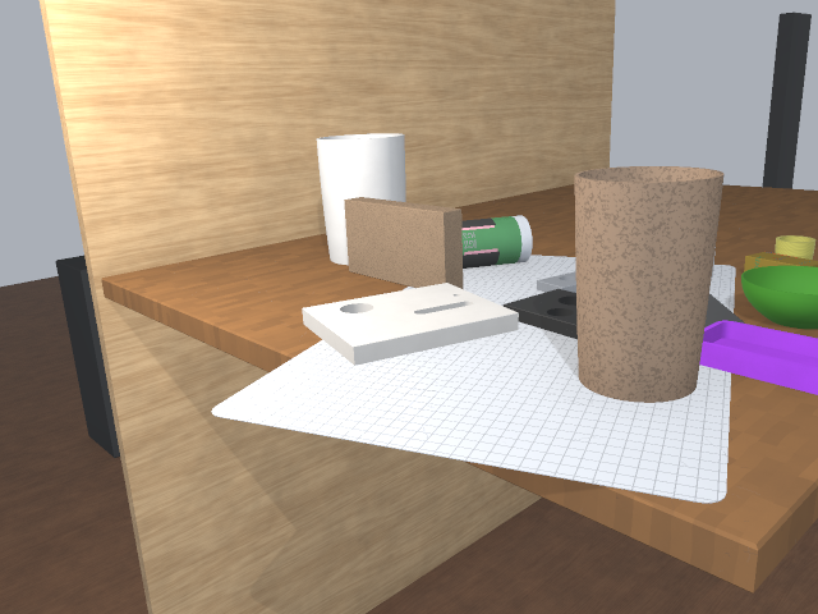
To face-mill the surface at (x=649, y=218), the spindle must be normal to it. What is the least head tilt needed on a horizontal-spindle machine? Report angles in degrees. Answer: 2
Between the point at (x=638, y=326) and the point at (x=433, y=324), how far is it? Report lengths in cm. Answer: 21.4
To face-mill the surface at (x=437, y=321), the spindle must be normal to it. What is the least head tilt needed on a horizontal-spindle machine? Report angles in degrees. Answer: 89
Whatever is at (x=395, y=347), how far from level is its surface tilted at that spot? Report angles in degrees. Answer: 90
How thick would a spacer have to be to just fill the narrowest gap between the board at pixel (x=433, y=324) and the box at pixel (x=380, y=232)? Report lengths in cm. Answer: 0.8
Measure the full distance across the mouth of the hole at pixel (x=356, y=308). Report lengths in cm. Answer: 3.5
